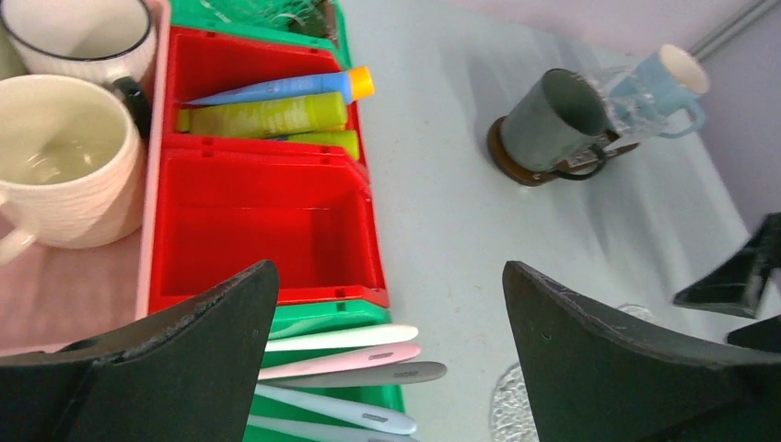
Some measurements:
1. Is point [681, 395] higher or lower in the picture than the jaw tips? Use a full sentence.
Point [681, 395] is lower in the picture.
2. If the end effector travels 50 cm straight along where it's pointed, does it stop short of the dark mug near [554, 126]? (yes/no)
No.
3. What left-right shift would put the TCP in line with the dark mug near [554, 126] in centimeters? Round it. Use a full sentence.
Compared with the fingertips, the dark mug near [554, 126] sits off to the side by 17 cm right.
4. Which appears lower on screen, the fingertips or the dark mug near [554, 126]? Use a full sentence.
In the shot, the fingertips appear lower than the dark mug near [554, 126].
